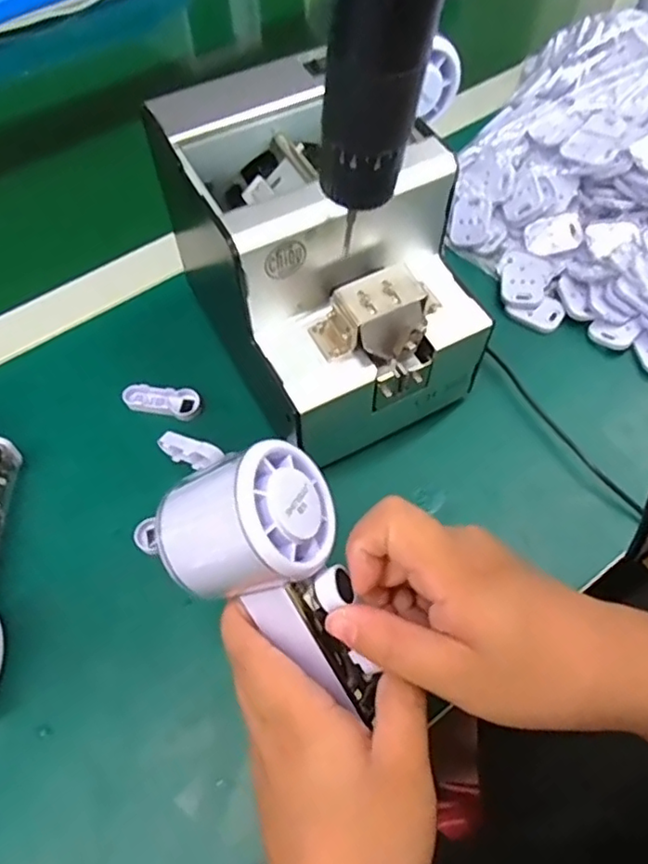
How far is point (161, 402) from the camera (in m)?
0.400
